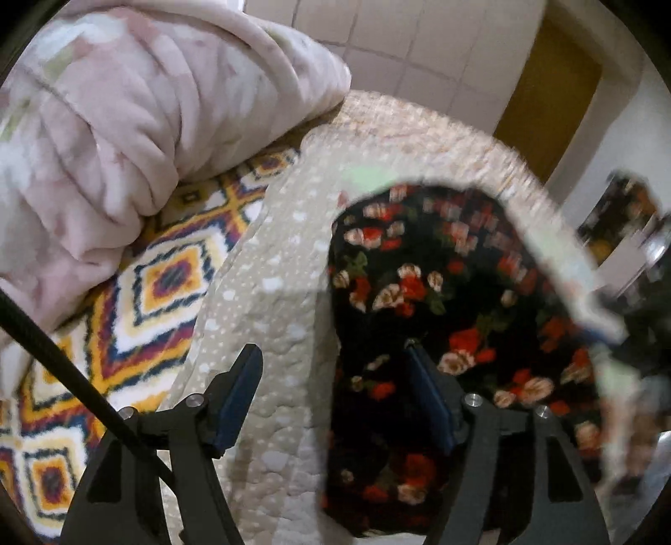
How much farther into the scene does point (475, 109) lie than point (250, 452), in cm? Round it.
=> 132 cm
depth from camera for point (252, 307)
[cm] Round it.
=> 20 cm
What distance separates point (250, 452) from point (183, 102), in cm? Round it.
=> 27 cm
the depth at point (187, 181), in cm? Round it.
=> 27 cm
Please tell me the depth of point (245, 259) as seen from the camera. [cm] Round it.
=> 22 cm
How far off is point (461, 110) from whoever took this picture, in cm? Round it.
=> 149 cm
depth of point (183, 102)
[cm] Round it.
=> 15 cm
How far is point (475, 109) to point (252, 307), in cm? Round it.
=> 219 cm
